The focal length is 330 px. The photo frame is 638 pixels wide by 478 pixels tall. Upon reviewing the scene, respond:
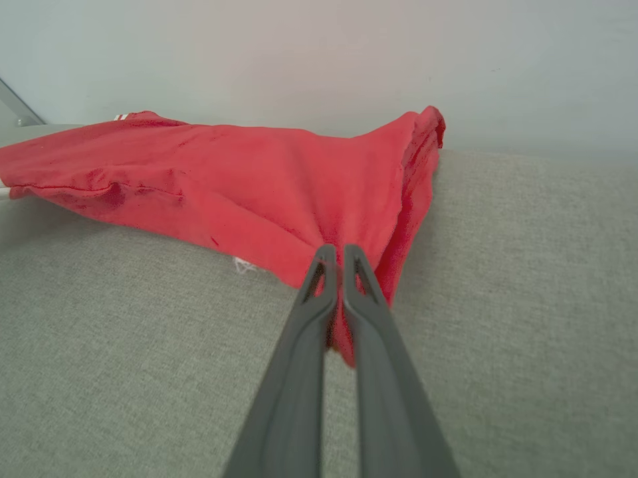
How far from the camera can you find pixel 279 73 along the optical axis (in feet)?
1.477

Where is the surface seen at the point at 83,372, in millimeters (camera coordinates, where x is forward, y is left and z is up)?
(187, 133, -76)

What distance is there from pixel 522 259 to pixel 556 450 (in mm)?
95

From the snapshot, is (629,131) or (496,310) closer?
(496,310)

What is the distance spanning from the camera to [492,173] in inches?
9.12

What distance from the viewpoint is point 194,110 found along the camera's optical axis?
58.0 centimetres

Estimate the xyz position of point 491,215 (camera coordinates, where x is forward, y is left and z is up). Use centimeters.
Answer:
(20.3, -11.1, 1.5)

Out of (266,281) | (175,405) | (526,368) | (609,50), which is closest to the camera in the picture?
(526,368)

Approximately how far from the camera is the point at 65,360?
194mm

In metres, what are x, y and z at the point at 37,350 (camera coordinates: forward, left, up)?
(0.203, 0.174, -0.069)

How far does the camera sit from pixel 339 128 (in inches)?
19.01

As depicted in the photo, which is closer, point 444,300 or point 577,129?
point 444,300

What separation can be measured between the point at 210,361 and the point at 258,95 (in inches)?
16.86

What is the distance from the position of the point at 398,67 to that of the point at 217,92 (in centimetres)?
29.6

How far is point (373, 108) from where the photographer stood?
1.432 feet

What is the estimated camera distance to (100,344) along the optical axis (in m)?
0.196

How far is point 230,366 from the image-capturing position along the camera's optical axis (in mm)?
172

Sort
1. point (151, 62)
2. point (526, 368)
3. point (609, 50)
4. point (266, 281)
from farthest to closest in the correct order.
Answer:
1. point (151, 62)
2. point (609, 50)
3. point (266, 281)
4. point (526, 368)

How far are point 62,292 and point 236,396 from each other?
0.158 m

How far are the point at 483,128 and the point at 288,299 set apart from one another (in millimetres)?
355

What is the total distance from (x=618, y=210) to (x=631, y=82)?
221 millimetres

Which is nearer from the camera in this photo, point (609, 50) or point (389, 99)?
point (609, 50)

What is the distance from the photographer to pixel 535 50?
31.2cm
